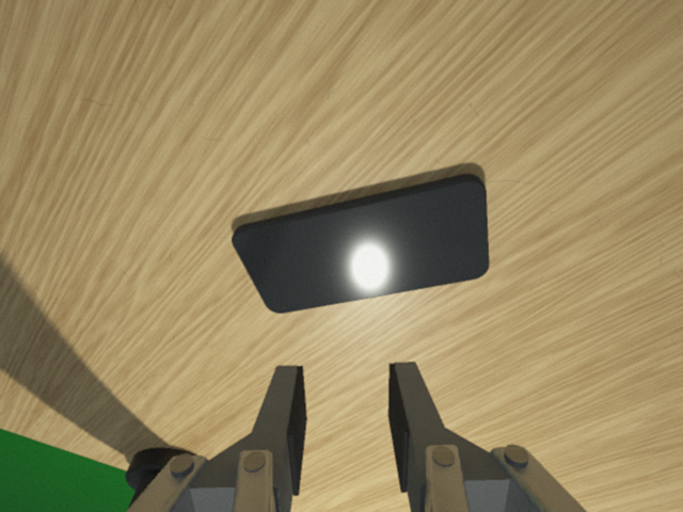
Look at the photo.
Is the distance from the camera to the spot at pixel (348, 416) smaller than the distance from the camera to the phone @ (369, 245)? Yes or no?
No
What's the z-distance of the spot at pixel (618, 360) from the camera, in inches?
11.0in.
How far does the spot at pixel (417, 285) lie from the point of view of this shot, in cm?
Around 22.9cm.
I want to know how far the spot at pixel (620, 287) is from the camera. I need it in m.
That's 0.236m.
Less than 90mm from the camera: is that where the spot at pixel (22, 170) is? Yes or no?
No
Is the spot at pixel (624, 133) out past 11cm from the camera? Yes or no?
Yes
